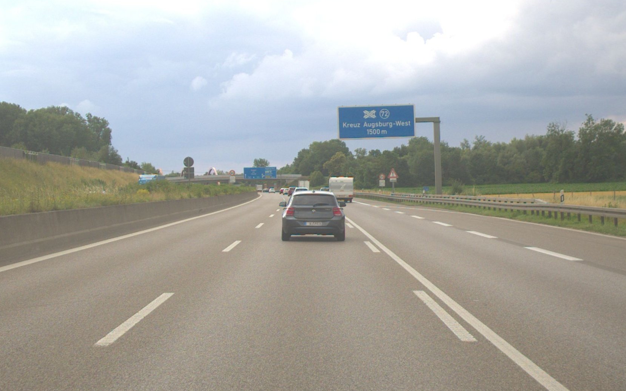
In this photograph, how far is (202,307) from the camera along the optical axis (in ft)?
53.5

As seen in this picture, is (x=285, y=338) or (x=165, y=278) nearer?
(x=285, y=338)

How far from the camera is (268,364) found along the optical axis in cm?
1119

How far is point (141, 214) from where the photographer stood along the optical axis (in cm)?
4545

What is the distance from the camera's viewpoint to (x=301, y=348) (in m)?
12.2

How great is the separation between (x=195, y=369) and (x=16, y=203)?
20.3 metres

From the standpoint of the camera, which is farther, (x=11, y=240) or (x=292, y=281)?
(x=11, y=240)

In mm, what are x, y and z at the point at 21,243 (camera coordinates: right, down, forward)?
(-6176, 1007, 27445)

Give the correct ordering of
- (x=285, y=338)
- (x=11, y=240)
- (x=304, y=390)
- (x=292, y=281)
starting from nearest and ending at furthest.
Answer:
(x=304, y=390)
(x=285, y=338)
(x=292, y=281)
(x=11, y=240)

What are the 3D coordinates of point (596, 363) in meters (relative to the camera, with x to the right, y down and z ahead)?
(2.46, 1.45, 11.23)

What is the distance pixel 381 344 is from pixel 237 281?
8.08 metres

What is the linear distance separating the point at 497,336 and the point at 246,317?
3.19m

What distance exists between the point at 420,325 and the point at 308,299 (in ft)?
11.5

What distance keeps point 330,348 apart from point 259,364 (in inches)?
48.6

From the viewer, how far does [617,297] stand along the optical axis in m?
17.5

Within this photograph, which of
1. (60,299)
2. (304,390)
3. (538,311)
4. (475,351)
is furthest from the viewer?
(60,299)

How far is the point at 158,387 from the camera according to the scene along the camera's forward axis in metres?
9.87

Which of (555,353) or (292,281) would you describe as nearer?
(555,353)

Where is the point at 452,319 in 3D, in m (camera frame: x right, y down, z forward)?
(1.59, 1.40, 14.70)

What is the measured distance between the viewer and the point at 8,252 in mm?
26061

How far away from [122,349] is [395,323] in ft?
11.7

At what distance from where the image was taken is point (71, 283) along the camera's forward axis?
65.3 ft

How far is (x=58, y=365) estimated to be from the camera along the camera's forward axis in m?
11.0
